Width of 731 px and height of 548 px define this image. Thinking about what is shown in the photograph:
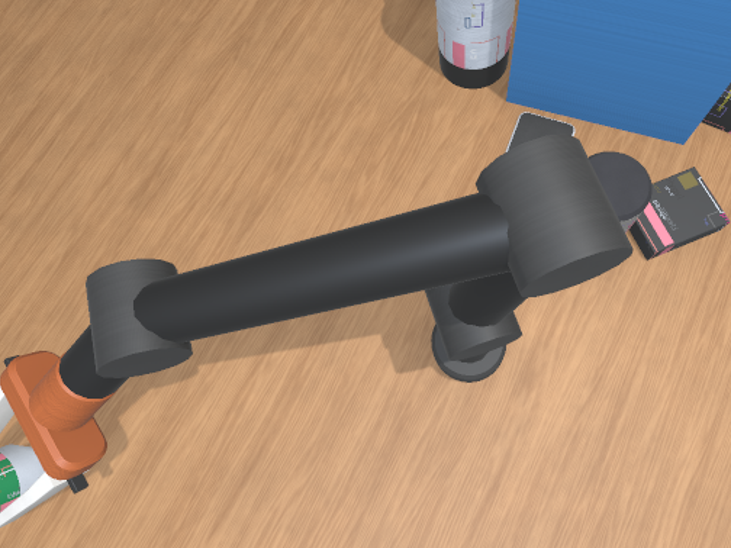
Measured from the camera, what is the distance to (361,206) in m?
0.672

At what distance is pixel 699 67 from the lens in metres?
0.510

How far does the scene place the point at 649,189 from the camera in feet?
1.671

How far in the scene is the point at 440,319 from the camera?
41.7 cm

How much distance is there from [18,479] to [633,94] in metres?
0.704

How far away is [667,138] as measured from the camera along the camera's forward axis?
24.73 inches

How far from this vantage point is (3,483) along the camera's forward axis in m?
0.517

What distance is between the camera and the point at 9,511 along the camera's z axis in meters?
0.489

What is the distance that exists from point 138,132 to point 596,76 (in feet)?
1.882

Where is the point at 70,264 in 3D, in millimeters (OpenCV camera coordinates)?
(-359, -13, 713)

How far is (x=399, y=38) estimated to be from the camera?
2.403 ft

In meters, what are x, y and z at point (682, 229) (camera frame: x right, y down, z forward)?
(0.338, -0.047, 0.575)

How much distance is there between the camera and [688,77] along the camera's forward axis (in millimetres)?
528

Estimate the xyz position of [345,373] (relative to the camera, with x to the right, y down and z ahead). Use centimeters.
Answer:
(-2.0, 10.7, 62.0)
